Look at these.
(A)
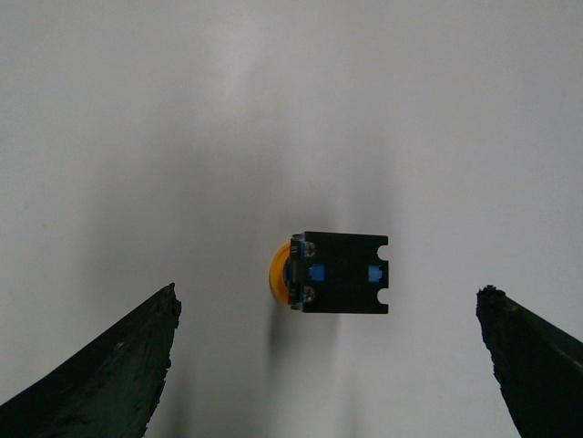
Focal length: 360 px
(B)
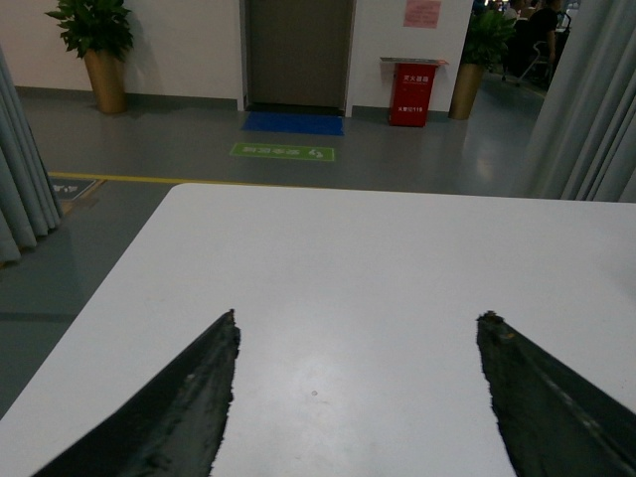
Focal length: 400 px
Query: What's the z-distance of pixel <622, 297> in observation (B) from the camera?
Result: 50.6 cm
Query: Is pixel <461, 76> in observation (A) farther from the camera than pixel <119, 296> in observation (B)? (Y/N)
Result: N
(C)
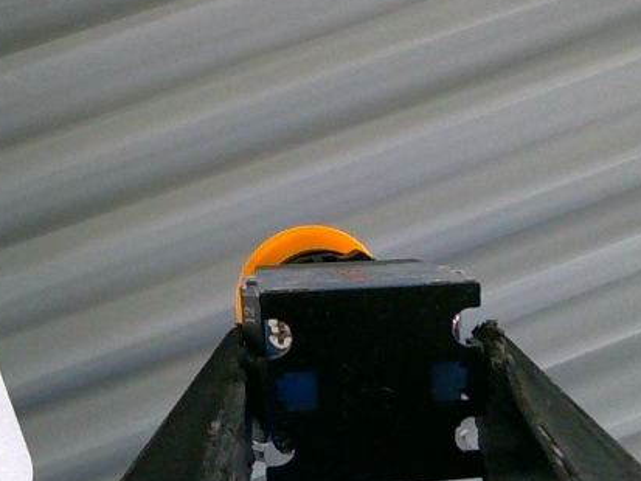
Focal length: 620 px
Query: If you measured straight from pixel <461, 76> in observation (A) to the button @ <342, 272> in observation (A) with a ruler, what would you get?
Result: 20.2 cm
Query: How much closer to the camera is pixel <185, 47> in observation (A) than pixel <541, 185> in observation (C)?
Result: 73.7 cm
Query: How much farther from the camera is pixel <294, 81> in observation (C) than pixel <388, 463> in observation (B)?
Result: 62.5 cm
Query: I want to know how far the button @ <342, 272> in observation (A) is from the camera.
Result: 13.3 cm
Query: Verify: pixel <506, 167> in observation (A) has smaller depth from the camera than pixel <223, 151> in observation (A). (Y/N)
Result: N
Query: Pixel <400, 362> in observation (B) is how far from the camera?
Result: 38.4 cm
